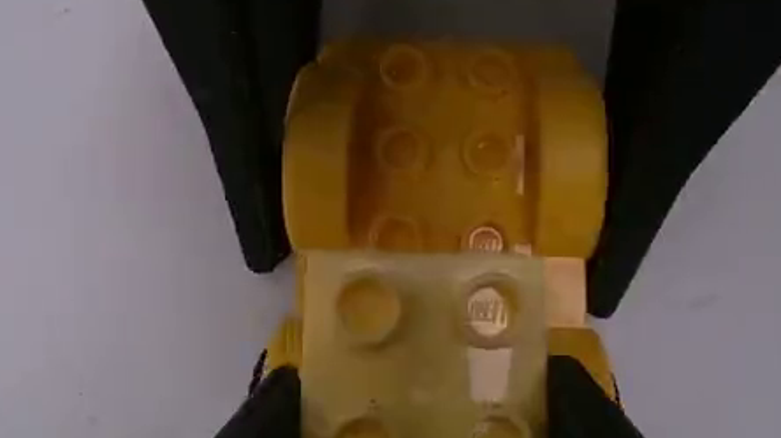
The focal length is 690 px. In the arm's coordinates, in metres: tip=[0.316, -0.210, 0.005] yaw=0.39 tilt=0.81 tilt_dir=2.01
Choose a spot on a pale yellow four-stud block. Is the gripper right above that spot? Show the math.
Pale yellow four-stud block: at (423, 365)
Where the gripper would land: (426, 400)
Offset right in the picture ~ 0.000 m
Offset up in the picture ~ 0.004 m
Picture right, in the arm's axes = (cos(yaw), sin(yaw)) = (cos(0.39), sin(0.39)) = (0.925, 0.380)
Picture up, in the arm's axes = (-sin(yaw), cos(yaw)) = (-0.380, 0.925)
Move = offset right * picture right + offset up * picture up = 0.000 * (0.925, 0.380) + 0.004 * (-0.380, 0.925) = (-0.002, 0.004) m
Goal = tip + move = (0.316, -0.210) + (-0.002, 0.004) = (0.314, -0.206) m
Length of the move = sqrt((-0.002)**2 + 0.004**2) = 0.004 m
Lined up (within 0.02 m)? 0.004 < 0.02, so yes
